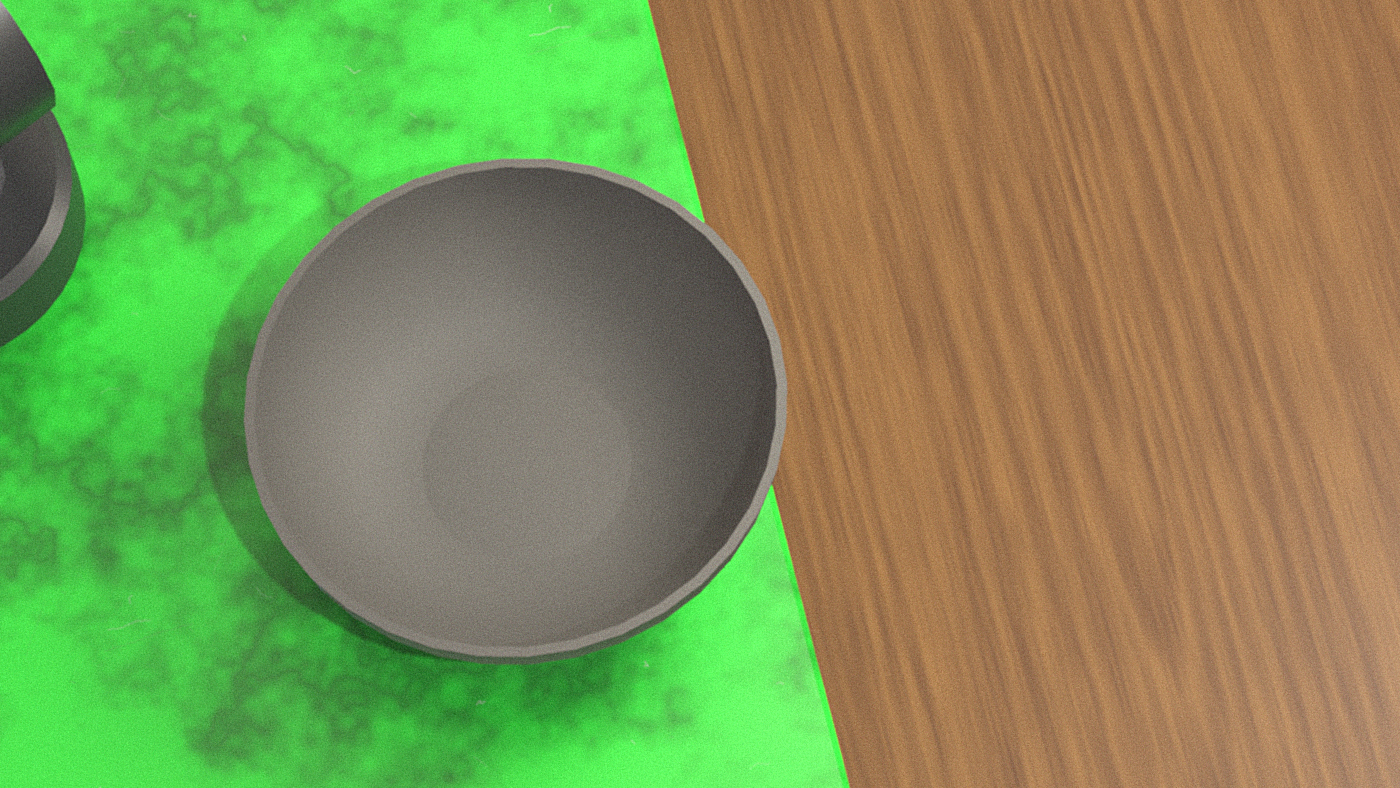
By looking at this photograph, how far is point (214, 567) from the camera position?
4.735ft

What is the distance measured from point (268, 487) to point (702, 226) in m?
0.151

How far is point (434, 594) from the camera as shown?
142.6 cm

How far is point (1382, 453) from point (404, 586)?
3.447 ft

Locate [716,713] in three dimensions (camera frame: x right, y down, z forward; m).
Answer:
(0.005, 0.095, 1.418)

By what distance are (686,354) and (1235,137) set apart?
1052mm

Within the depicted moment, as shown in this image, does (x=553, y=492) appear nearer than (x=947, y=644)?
Yes

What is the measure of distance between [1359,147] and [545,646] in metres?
1.161

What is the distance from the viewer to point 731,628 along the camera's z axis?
4.688 ft

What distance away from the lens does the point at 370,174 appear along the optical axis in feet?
4.903

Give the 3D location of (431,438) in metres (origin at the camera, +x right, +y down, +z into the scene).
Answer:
(-0.082, 0.014, 1.453)

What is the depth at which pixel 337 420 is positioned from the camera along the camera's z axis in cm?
144.5

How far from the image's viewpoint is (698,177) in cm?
246.0

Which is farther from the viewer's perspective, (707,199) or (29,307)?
(707,199)

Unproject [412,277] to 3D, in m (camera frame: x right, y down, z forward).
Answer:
(-0.088, -0.036, 1.456)

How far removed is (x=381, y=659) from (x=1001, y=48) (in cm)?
111.4

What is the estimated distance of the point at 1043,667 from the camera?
234.5 cm

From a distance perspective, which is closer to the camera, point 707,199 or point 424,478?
point 424,478

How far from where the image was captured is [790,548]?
2375 mm

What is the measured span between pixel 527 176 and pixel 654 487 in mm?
102

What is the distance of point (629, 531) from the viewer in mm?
1437
